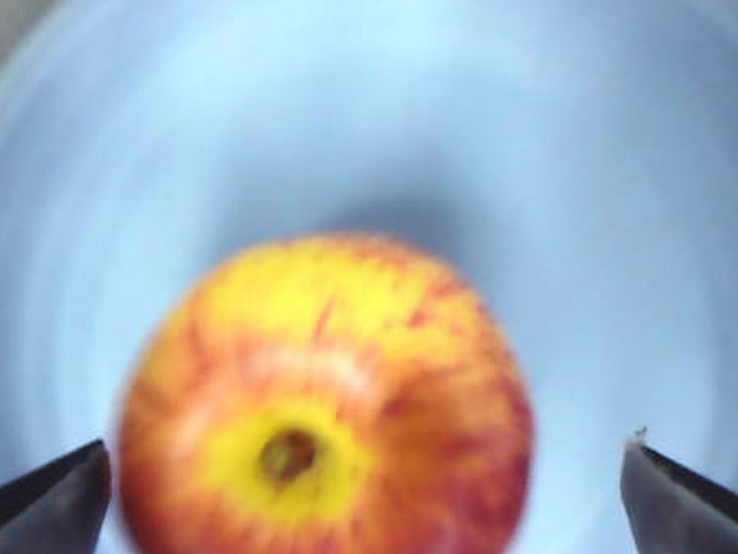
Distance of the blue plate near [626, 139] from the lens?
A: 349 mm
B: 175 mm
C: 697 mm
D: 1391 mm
B

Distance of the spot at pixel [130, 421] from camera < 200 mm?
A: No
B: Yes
B

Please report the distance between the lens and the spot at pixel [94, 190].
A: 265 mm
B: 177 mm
B

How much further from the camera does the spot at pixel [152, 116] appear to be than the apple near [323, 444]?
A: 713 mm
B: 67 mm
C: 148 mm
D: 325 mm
B

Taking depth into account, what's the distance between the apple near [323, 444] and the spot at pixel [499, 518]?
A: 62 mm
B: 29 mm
B

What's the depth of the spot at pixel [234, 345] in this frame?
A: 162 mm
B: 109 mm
B

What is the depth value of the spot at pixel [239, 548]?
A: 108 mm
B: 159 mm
A

